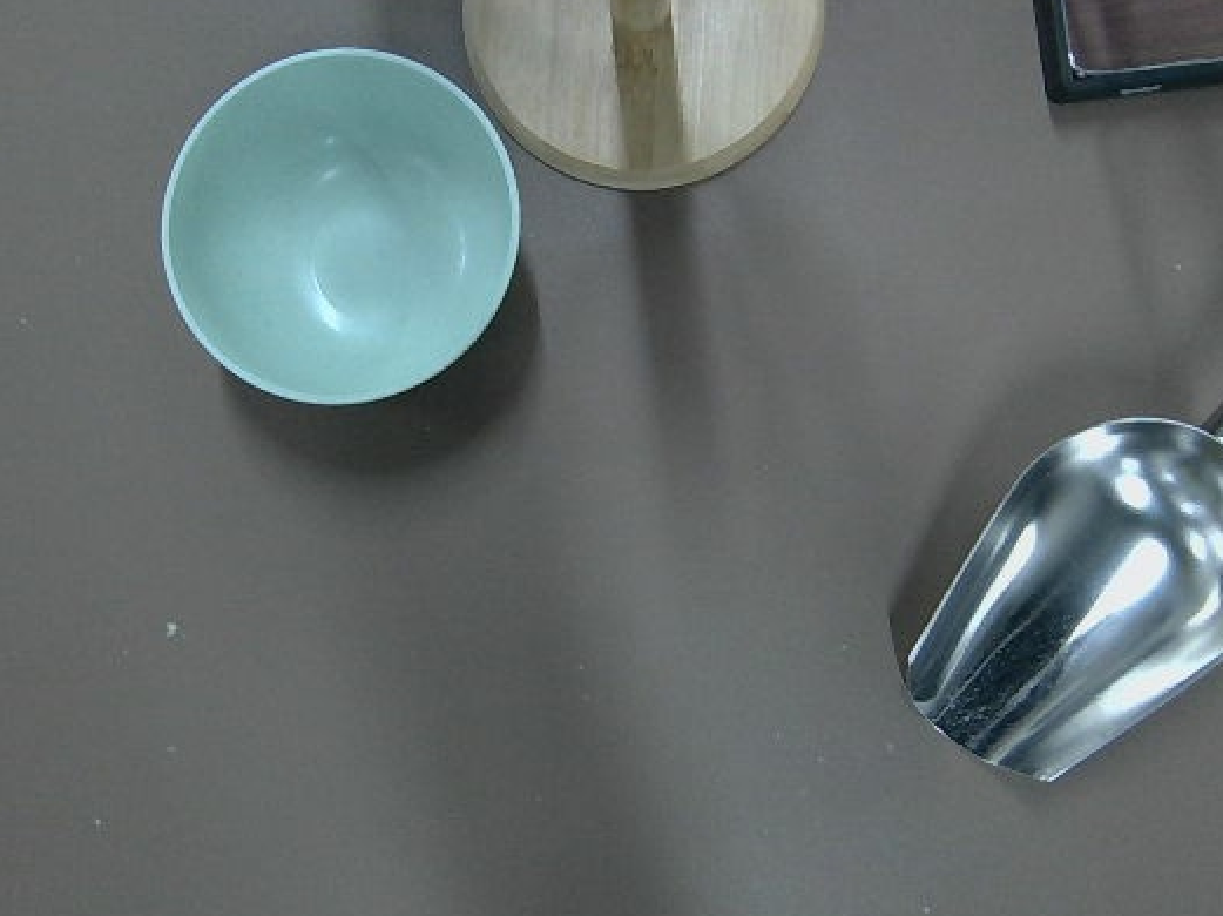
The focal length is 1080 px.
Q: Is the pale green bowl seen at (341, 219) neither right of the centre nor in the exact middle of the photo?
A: Yes
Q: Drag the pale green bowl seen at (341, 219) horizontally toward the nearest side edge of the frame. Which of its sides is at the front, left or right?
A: Left
